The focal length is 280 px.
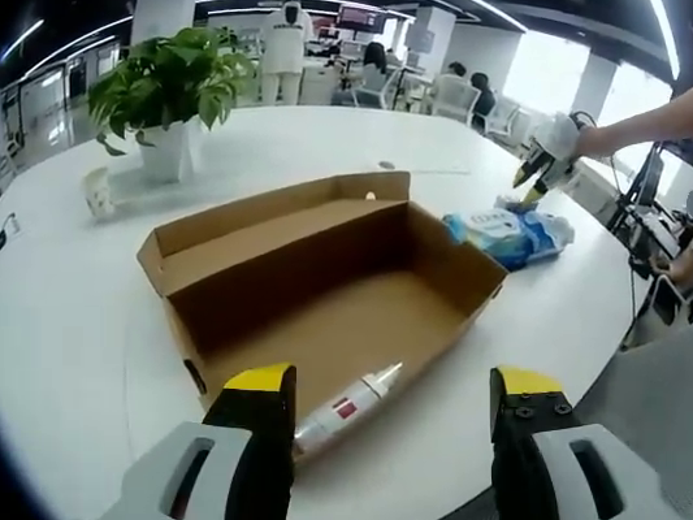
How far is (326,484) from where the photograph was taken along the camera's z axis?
17.4cm

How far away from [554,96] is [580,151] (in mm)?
5579

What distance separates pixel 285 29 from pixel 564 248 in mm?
2776

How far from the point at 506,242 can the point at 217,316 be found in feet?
1.241

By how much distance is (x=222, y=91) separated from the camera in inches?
15.48

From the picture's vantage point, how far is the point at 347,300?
1.044ft

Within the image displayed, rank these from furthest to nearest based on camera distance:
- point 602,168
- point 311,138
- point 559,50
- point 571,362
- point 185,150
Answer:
point 559,50 → point 602,168 → point 311,138 → point 185,150 → point 571,362

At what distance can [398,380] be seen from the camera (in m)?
0.233

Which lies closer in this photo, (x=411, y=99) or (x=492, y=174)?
(x=492, y=174)

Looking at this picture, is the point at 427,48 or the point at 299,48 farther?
the point at 427,48

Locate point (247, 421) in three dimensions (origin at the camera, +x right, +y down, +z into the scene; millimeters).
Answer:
(-34, 51, 74)

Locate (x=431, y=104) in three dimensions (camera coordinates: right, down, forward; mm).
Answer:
(961, -1877, 2830)

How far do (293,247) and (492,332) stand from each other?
0.258 metres

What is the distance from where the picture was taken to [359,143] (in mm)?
704

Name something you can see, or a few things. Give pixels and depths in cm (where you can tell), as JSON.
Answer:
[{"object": "open cardboard shoe box", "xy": [336, 277], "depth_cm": 32.8}, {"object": "small paper cup", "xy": [99, 189]}, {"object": "potted plant", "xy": [167, 81]}, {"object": "round white table", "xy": [63, 342]}, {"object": "white tube", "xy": [349, 407], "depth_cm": 20.3}]

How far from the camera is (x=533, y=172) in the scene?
421mm

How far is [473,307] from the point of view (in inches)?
11.78

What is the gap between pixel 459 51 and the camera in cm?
500.1
